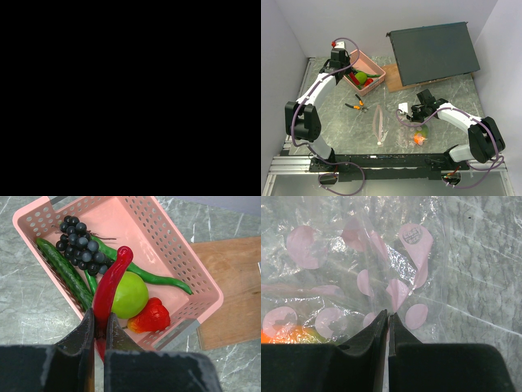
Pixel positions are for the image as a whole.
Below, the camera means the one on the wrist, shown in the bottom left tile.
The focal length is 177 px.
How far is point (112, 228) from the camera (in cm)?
35.3
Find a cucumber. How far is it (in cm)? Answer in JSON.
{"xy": [63, 271], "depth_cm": 30.3}
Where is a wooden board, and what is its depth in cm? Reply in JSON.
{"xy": [242, 290], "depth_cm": 37.4}
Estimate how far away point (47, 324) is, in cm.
32.0
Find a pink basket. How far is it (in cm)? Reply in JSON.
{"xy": [131, 224], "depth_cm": 36.0}
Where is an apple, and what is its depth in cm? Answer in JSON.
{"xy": [129, 294], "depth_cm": 26.9}
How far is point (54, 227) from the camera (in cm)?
32.2
